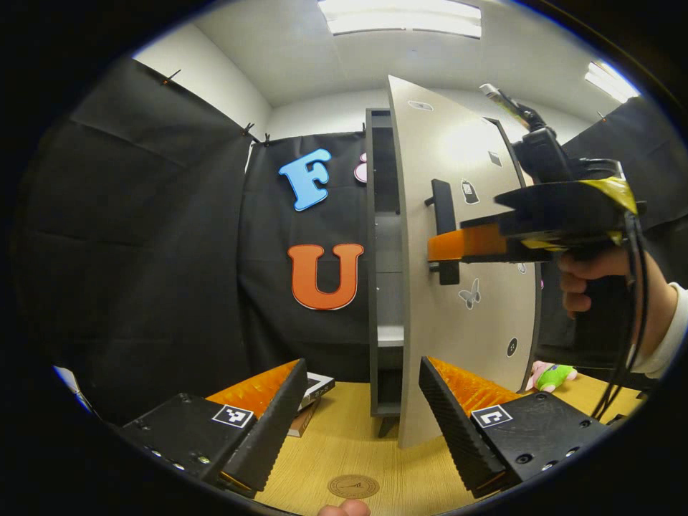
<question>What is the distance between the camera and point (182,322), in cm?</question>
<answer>64.7 centimeters</answer>
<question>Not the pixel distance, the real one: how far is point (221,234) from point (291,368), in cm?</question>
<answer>87.7 centimeters</answer>
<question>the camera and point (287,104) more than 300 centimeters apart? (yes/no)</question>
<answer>no</answer>
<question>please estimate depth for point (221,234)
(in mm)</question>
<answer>848 millimeters</answer>
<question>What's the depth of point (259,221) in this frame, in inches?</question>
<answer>37.7 inches</answer>
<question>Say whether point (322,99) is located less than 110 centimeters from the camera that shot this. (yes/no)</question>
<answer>no</answer>
